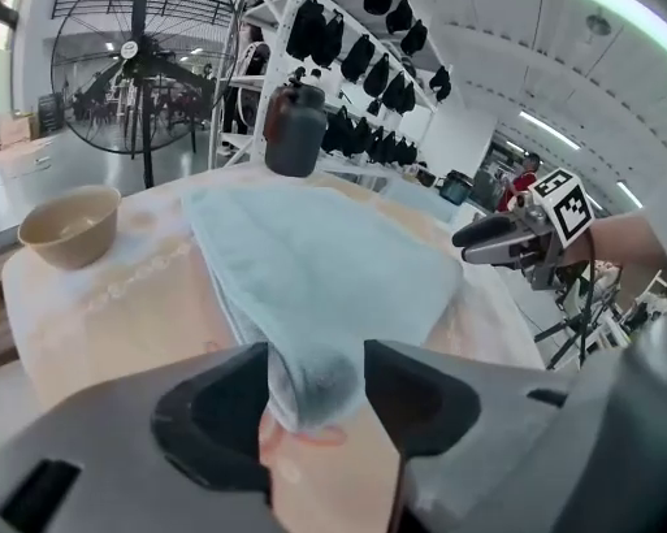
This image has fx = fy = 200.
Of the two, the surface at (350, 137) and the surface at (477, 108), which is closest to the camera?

That would be the surface at (350, 137).

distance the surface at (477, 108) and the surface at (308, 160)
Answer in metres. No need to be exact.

Estimated: 6.12 meters.

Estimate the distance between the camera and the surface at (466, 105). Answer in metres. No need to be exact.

Roughly 3.58 meters from the viewpoint.

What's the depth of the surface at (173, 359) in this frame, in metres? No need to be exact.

The depth is 0.11 meters.

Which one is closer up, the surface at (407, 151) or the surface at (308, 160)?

The surface at (308, 160).

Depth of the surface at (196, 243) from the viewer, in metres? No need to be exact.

Close to 0.19 meters.

